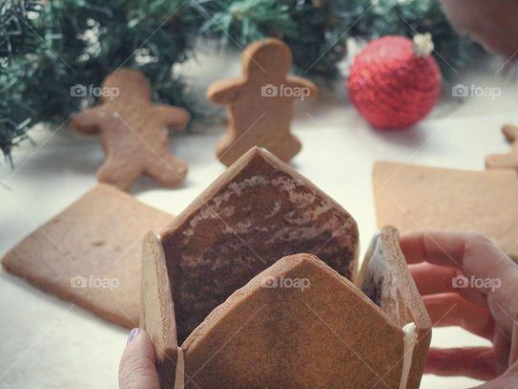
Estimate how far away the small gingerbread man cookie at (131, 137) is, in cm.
57.6
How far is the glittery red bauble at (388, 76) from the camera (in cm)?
59.0
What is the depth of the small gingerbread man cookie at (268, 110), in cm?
56.8
